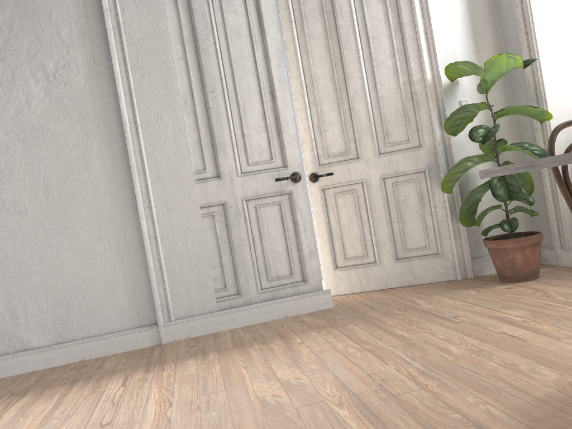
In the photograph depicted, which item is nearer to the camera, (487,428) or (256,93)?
(487,428)

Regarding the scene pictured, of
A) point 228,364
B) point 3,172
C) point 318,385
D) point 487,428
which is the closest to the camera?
point 487,428

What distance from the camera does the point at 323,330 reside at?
300 cm

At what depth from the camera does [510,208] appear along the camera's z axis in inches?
156

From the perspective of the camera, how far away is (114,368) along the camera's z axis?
2.95 m

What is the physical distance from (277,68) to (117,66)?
3.66 ft

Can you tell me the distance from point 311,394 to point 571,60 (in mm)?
3203

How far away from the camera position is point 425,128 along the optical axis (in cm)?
386

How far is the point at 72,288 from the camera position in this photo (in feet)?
10.9

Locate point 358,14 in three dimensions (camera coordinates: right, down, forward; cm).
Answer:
(58, -163, 394)

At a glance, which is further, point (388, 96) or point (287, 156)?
point (388, 96)

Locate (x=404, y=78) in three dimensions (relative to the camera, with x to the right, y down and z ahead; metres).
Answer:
(0.93, -1.10, 3.89)

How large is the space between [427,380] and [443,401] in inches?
8.5

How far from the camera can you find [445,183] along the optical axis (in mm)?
3620

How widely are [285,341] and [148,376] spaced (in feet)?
2.59

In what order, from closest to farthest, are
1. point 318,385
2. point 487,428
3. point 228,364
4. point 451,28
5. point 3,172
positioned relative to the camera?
point 487,428
point 318,385
point 228,364
point 3,172
point 451,28

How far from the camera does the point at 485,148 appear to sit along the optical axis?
378cm

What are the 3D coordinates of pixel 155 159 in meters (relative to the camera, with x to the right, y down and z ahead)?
(-0.90, -0.41, 3.44)

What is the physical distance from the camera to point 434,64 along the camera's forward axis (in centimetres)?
382

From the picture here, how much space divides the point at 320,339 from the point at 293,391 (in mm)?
746

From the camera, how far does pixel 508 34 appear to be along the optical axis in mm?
3883

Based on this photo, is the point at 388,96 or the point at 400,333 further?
the point at 388,96

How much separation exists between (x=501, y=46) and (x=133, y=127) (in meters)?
2.93
